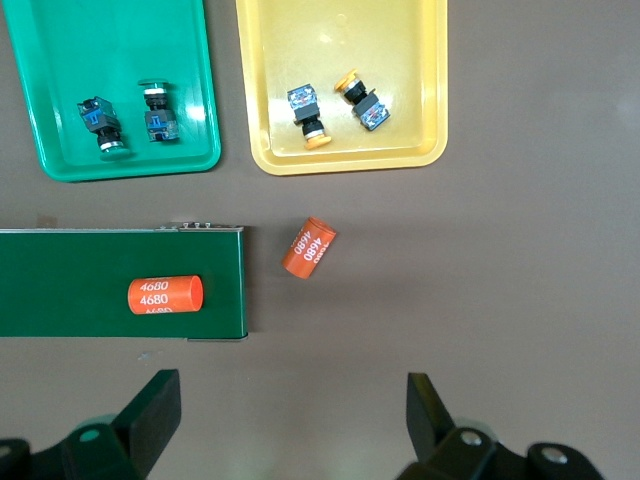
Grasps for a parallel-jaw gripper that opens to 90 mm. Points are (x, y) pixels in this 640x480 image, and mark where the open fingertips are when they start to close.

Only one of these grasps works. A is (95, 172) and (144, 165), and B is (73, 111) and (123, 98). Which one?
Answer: B

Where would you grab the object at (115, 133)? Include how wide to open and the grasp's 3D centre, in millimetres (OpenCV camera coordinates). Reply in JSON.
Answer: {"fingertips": [[94, 136], [125, 121]], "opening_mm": 50, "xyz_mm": [-295, -156, 534]}

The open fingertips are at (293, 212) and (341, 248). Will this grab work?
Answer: Yes

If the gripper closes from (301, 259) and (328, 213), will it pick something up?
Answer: No

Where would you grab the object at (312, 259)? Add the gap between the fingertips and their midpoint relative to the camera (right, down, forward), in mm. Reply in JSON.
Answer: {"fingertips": [[289, 234], [327, 257]], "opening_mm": 65, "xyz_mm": [-21, 7, 566]}

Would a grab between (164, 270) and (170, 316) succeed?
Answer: Yes

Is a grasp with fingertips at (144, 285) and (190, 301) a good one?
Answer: No

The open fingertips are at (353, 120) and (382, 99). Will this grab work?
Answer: Yes

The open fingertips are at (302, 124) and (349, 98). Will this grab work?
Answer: No

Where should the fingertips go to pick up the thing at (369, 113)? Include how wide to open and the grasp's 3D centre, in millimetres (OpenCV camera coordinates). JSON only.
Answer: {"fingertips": [[345, 114], [377, 88]], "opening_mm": 55, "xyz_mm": [53, -190, 527]}

